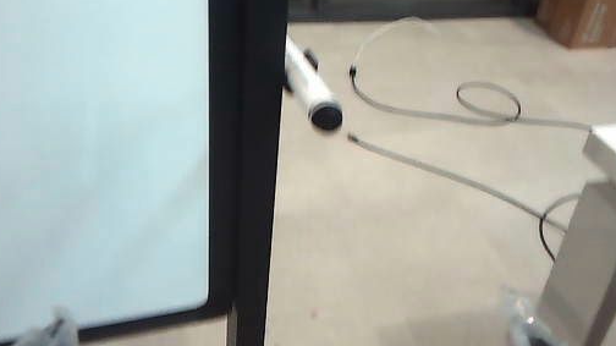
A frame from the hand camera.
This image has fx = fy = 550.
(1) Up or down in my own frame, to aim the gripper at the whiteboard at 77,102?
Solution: Down
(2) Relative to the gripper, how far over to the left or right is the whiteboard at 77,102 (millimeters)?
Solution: 122 millimeters left
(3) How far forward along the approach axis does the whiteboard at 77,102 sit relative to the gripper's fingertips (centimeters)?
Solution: About 16.8 centimeters
